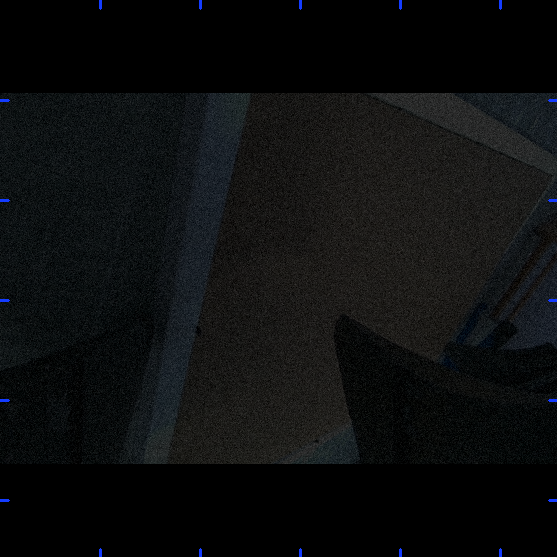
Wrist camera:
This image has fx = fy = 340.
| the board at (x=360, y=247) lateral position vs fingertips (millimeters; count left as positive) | -73 |
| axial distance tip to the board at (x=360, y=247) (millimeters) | 69 |
